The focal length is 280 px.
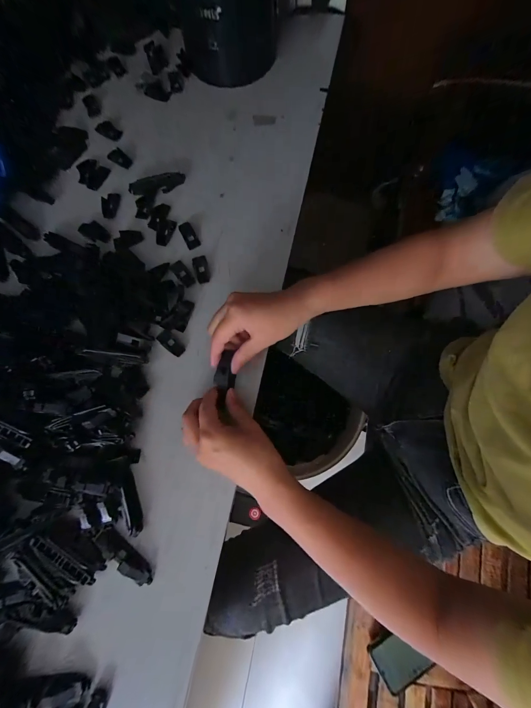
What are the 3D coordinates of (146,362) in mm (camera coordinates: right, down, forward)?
(-150, 11, 355)

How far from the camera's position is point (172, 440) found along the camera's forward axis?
336mm

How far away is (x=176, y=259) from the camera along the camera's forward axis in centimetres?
39.1

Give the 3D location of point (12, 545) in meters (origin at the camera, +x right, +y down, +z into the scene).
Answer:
(-0.266, 0.202, 0.296)

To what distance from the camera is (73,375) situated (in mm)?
326

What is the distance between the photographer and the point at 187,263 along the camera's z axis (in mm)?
389

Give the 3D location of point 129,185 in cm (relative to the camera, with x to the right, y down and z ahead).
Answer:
(-19.5, -24.2, 40.3)

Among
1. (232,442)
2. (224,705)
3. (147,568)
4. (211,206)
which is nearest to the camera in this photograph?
(232,442)

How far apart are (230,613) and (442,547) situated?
29.7 centimetres

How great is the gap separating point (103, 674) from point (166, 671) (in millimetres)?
63

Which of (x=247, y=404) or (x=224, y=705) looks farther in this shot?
(x=224, y=705)

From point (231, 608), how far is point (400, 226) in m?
0.823

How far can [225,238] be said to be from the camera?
1.311ft

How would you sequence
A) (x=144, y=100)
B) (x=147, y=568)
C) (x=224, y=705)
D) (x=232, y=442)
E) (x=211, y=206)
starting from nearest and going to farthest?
(x=232, y=442), (x=147, y=568), (x=211, y=206), (x=144, y=100), (x=224, y=705)

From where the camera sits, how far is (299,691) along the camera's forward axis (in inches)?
32.08

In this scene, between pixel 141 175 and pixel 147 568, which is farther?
pixel 141 175

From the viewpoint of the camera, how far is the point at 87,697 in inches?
11.15

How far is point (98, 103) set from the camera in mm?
454

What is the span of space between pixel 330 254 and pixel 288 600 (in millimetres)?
740

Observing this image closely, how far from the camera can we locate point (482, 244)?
28.6cm

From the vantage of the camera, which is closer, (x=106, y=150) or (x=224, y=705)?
(x=106, y=150)

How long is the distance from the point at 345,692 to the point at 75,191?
95.1 cm

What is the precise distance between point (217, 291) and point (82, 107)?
1.262 feet
